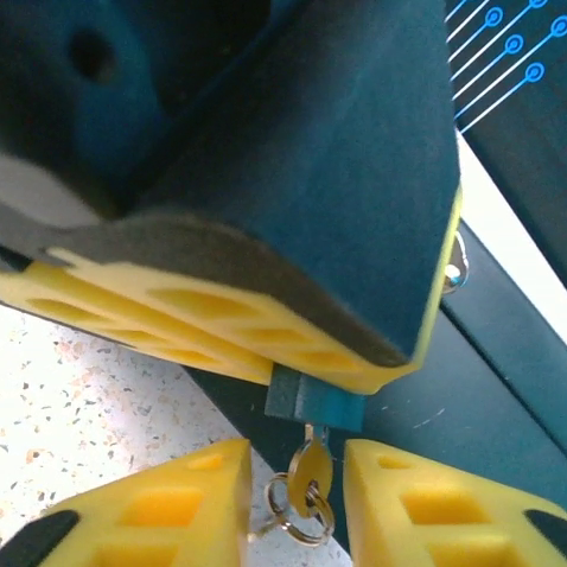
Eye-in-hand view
claw alignment to the small padlock near (312, 405): Right by 0.2 cm / up by 2.0 cm.
fingertips to the key near (311, 472): 0.5 cm.
